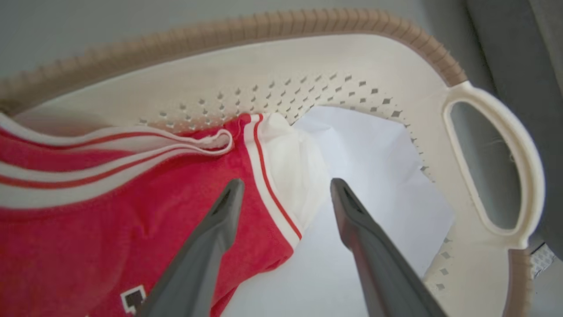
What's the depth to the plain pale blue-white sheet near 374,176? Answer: Its depth is about 20.2 cm.
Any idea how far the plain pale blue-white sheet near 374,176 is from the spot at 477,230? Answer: Around 8.4 cm, point to point.
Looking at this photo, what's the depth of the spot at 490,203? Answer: Depth: 33.9 cm.
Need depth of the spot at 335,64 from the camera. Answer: 16.2 cm.
